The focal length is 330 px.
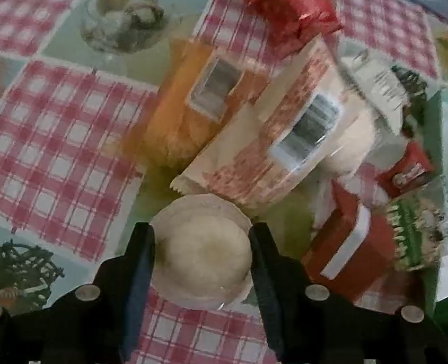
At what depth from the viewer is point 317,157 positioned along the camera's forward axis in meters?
0.15

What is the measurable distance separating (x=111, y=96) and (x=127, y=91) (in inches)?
0.49

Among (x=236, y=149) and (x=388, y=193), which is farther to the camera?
(x=388, y=193)

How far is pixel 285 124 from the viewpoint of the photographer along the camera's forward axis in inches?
5.76

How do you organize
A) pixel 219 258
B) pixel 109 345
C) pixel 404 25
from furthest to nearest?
pixel 404 25 > pixel 219 258 > pixel 109 345

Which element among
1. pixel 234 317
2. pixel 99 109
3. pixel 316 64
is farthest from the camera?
pixel 99 109

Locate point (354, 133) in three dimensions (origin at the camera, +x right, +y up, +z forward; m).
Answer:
(0.081, 0.028, 0.187)

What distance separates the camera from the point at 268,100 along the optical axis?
14.9 centimetres

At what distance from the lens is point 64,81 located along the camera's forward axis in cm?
21.4

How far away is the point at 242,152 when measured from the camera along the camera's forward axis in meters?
0.16

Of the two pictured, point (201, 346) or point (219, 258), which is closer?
point (219, 258)

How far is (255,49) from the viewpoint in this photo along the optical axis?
0.25 meters

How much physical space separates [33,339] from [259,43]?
0.837 feet

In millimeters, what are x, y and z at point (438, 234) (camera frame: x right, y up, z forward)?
(133, -35, 169)

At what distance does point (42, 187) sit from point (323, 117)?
0.562 feet

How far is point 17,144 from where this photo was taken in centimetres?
19.3

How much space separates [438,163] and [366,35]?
150mm

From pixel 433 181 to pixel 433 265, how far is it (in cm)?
5.7

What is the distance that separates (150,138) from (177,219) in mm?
64

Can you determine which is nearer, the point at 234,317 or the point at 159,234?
the point at 159,234

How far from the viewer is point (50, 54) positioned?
22.1 centimetres

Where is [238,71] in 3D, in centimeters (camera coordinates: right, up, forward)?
(1.0, 6.8, 19.4)

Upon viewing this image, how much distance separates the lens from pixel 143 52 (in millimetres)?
233
